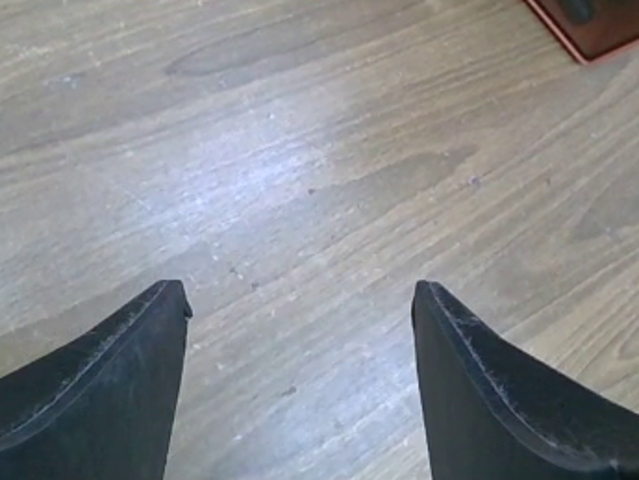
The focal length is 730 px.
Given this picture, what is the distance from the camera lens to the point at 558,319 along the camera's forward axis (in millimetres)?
357

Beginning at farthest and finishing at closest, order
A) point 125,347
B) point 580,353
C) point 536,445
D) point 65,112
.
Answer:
1. point 580,353
2. point 65,112
3. point 125,347
4. point 536,445

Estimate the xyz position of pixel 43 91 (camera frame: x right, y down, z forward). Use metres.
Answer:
(-0.102, -0.055, 0.265)

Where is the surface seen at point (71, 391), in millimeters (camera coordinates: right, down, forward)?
(-31, 19, 91)

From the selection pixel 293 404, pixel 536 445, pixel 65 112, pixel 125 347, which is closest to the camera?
pixel 536 445

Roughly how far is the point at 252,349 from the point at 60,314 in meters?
0.073

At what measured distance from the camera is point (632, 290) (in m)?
0.383

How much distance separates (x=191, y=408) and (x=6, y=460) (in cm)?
20.7

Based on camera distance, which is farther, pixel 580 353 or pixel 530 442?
pixel 580 353

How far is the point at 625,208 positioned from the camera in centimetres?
38.9

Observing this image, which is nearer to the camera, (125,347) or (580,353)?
(125,347)

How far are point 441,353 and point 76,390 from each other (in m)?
0.053

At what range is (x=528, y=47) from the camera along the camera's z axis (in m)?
0.376

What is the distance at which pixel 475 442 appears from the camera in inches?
3.50

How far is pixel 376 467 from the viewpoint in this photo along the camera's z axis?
302 millimetres

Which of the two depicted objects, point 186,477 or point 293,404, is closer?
point 186,477

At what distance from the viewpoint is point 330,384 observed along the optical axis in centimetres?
29.8

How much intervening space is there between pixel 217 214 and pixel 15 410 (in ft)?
0.674

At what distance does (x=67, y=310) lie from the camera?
0.258 m

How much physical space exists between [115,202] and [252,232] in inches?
2.17

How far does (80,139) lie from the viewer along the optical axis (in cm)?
26.9

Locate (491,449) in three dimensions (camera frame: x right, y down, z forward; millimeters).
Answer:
(19, 23, 80)

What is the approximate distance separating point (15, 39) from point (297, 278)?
141 millimetres
